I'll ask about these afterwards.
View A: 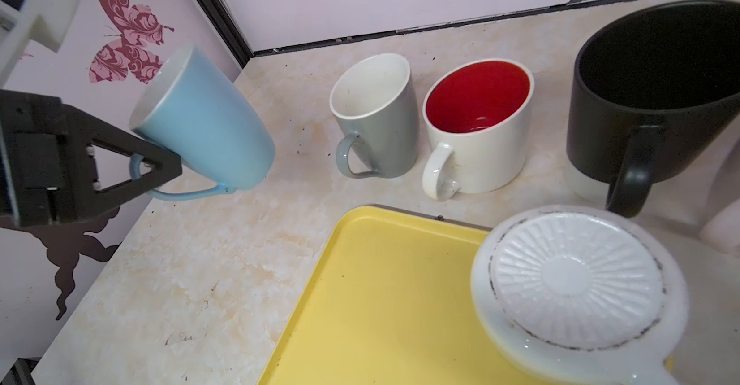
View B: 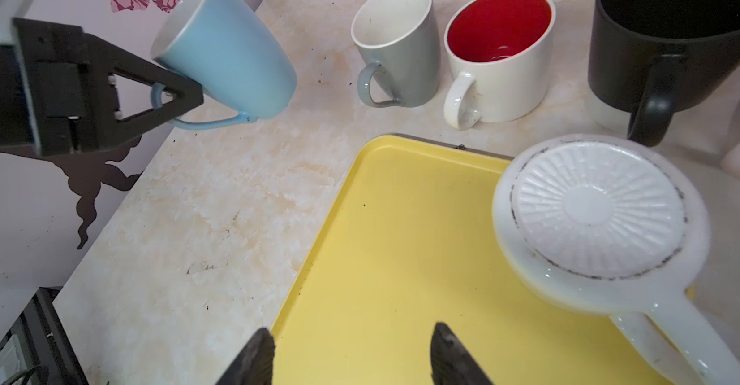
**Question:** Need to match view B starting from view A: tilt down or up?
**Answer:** Down

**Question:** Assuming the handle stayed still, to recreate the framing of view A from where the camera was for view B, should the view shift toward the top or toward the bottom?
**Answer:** Toward the top

